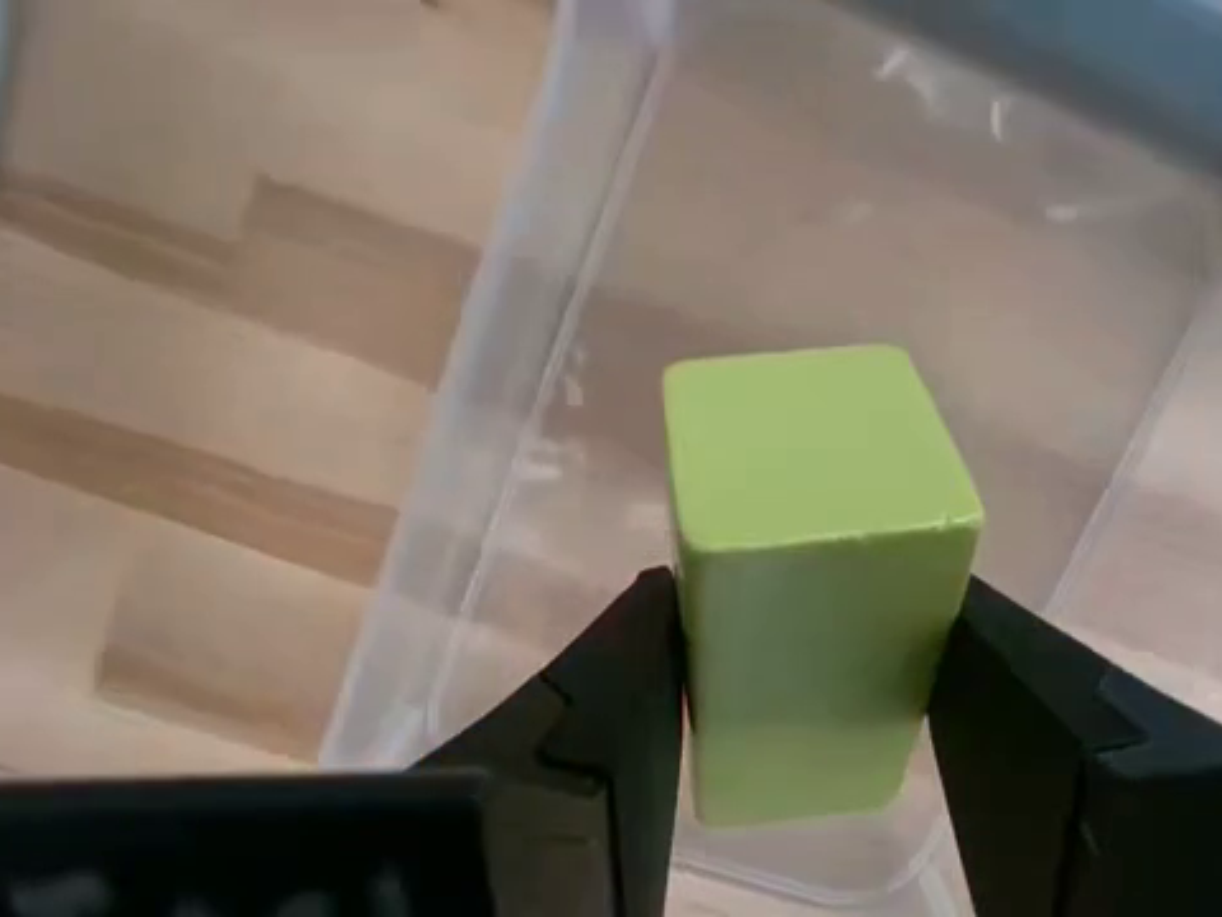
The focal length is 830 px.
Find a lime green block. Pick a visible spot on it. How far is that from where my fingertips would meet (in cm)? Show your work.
Where the fingertips would meet: at (802, 601), depth ~ 10.9 cm
Lime green block: at (826, 510), depth ~ 7.9 cm
Forward = object depth - fingertip depth = 7.9 - 10.9 = -3.0 cm
Right of the fingertips ~ -0.1 cm
Down from the fingertips ~ -1.4 cm
Straight-line distance = sqrt(forward**2 + right**2 + down**2) = sqrt((-3.0)**2 + (-0.1)**2 + (-1.4)**2) = 3.3 cm
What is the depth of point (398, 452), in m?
0.17
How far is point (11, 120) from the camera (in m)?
0.15
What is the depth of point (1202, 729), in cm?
6.3
